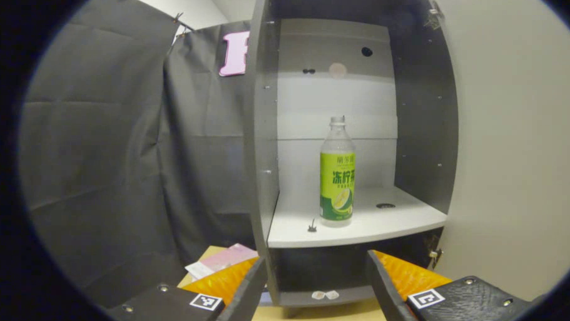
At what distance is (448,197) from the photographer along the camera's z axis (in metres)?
0.315

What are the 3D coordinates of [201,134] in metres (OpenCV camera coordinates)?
(-0.422, -0.143, 0.930)

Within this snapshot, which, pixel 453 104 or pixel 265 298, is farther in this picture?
pixel 265 298

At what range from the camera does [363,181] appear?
1.945 feet

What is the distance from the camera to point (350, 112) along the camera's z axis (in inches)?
22.10

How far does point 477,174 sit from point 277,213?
42.8 centimetres

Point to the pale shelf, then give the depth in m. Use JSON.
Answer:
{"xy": [387, 222], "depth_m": 0.348}

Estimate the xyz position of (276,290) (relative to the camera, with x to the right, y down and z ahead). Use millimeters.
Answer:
(-29, 308, 335)

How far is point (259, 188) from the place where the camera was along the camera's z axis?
30.6cm

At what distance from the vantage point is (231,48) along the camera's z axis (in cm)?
94.6

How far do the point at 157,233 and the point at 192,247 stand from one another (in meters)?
0.245

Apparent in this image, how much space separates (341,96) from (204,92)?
728 millimetres

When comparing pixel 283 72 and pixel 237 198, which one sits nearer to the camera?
pixel 283 72

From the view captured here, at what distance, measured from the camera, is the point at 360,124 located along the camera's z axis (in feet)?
1.852

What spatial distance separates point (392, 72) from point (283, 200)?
0.578 meters

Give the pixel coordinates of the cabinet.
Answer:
(262,131)

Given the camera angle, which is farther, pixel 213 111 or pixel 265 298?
pixel 213 111

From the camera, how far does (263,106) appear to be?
0.341m

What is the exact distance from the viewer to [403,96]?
0.496 m
